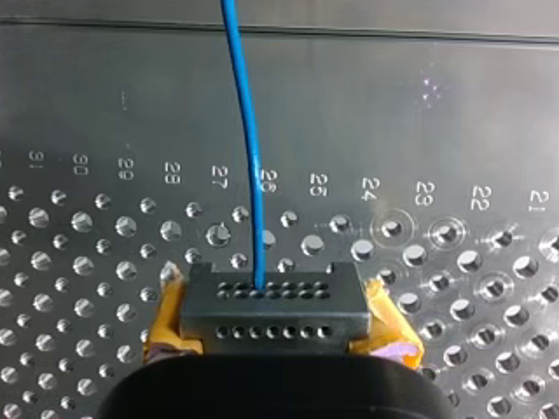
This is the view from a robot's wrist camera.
<question>Camera-to-point at column 41, row 20 range? Answer in a sentence.</question>
<answer>In this image, the depth of the point at column 41, row 20 is roughly 209 mm.</answer>
<question>Camera-to-point at column 297, row 131 range? Answer in a sentence.</question>
<answer>In this image, the depth of the point at column 297, row 131 is roughly 203 mm.</answer>
<question>Camera-to-point at column 460, row 212 range? Answer in a sentence.</question>
<answer>In this image, the depth of the point at column 460, row 212 is roughly 201 mm.</answer>
<question>Camera-to-point at column 283, row 170 range? Answer in a sentence.</question>
<answer>In this image, the depth of the point at column 283, row 170 is roughly 208 mm.</answer>
